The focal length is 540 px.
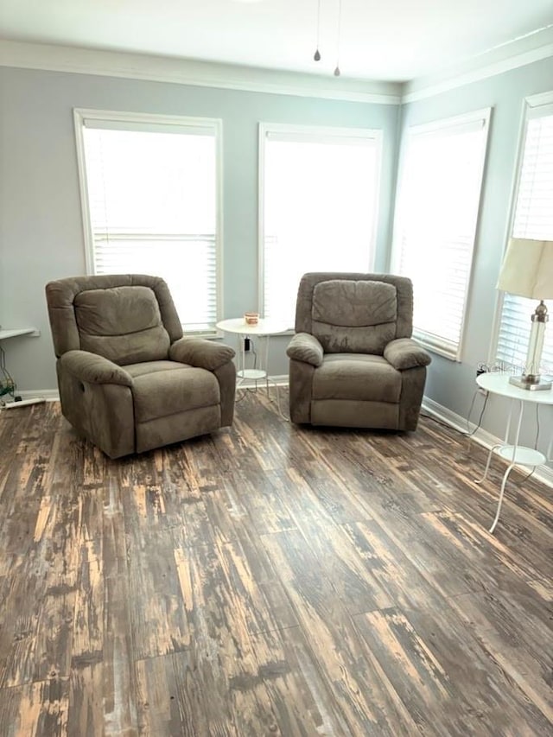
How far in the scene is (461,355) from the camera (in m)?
3.95

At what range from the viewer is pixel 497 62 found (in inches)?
134

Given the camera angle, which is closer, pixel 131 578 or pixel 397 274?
pixel 131 578

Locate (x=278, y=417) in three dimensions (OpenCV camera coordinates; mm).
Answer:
(17, 378, 4109)

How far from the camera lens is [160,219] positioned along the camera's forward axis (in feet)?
13.9

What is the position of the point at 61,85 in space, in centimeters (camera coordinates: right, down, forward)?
(-152, -201, 380)

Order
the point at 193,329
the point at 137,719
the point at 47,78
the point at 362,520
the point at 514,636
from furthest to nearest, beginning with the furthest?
the point at 193,329 → the point at 47,78 → the point at 362,520 → the point at 514,636 → the point at 137,719

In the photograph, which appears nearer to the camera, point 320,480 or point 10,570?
point 10,570

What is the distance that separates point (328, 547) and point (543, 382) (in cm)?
140

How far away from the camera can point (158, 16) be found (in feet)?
10.1

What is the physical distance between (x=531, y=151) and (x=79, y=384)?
3085mm

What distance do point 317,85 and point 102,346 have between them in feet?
8.81

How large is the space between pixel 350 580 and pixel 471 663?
0.57 meters

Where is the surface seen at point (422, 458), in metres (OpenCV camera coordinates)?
(0.94, 0.58, 3.46)

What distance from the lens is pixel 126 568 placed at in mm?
2311

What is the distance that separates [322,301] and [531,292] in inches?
71.9

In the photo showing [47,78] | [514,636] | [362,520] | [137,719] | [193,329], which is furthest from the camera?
[193,329]

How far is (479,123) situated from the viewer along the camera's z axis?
3.61 m

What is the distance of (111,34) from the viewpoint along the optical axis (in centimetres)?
340

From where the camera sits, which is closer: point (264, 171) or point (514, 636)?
point (514, 636)

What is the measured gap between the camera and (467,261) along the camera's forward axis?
384cm

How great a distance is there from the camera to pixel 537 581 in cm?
228

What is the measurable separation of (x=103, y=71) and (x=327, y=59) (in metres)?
1.60
